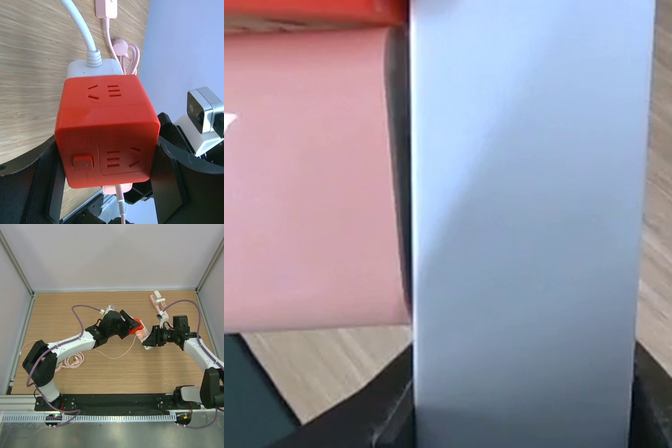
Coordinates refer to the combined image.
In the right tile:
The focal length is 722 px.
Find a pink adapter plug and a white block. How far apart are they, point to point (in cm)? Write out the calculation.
Pink adapter plug: at (243, 182), depth ~ 9.5 cm
White block: at (528, 191), depth ~ 9.4 cm
Offset in the image plane ~ 3.8 cm
Depth offset = 9.5 - 9.4 = 0.1 cm
Distance = sqrt(offset in the image plane**2 + depth offset**2) = sqrt(3.8**2 + 0.1**2) = 3.8 cm
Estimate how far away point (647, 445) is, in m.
0.09
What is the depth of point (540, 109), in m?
0.09
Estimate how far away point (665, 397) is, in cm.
10.5
